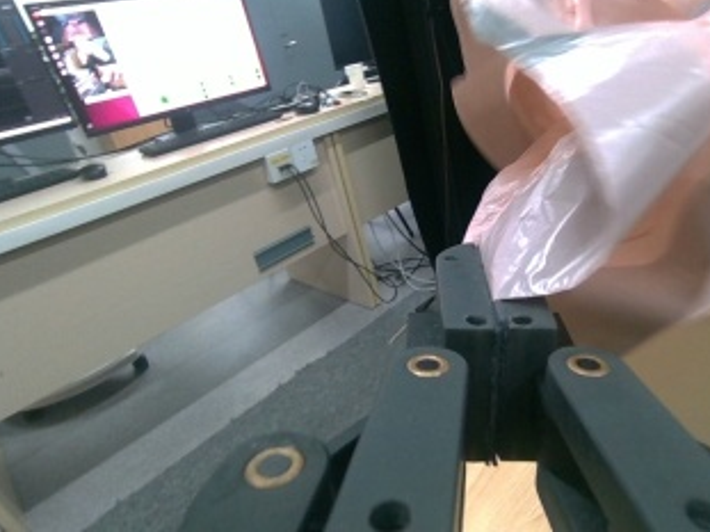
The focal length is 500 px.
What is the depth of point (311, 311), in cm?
191.5
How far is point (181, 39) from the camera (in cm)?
152.9
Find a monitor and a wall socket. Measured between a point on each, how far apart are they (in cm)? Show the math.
Monitor: pixel (154, 51), depth ≈ 148.4 cm
Wall socket: pixel (291, 158), depth ≈ 147.7 cm
Gap across the image ≈ 53.2 cm
Depth gap = 148.4 - 147.7 = 0.7 cm
Distance = √(gap across the image² + depth gap²) = √(53.2² + 0.7²) = 53.2 cm
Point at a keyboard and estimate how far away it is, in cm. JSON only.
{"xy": [167, 142], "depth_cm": 146.0}
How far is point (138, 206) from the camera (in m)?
1.215
